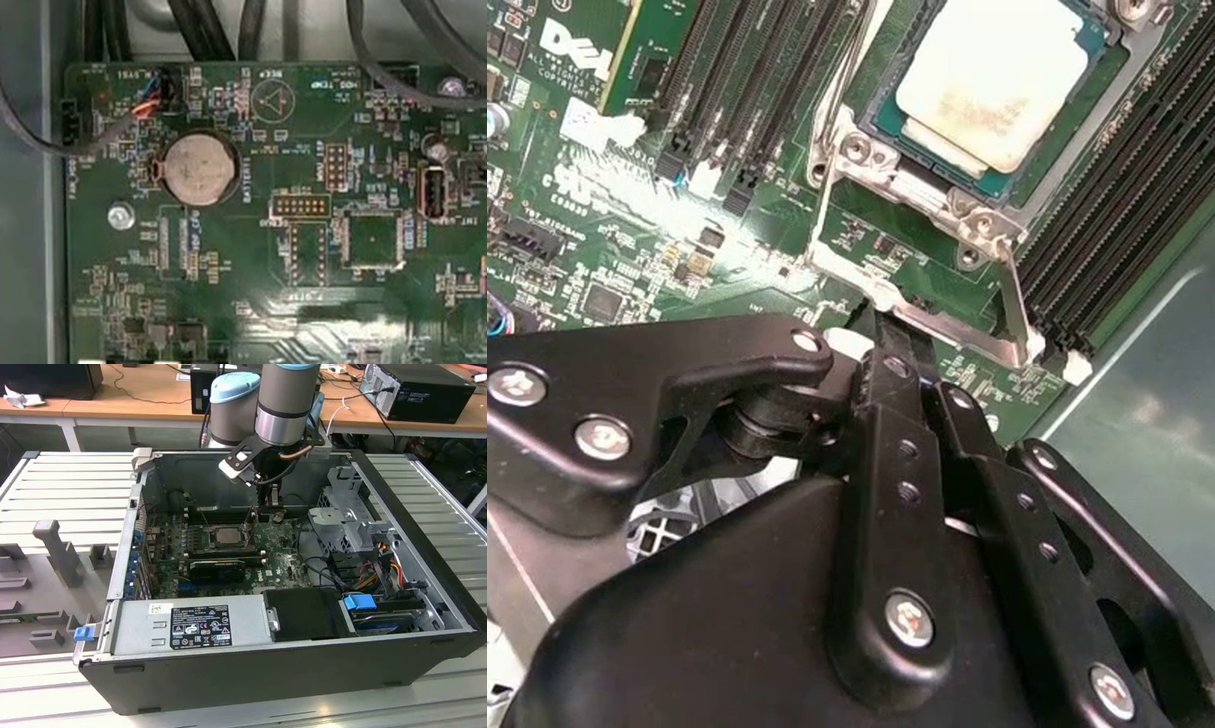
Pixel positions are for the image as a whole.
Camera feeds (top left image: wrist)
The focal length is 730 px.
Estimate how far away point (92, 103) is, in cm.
20.7
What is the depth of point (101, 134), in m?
0.19
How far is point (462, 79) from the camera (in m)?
0.21
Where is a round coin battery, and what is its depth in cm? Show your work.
Pixel: (204, 167)
Edge pixels: (172, 196), (229, 139)
Apparent span = √((229 - 172)² + (196 - 139)²) = 81 px
Real span ≈ 2.3 cm
Distance = focal length · real span / apparent span = 730 · 2.3 / 81 = 20.7 cm
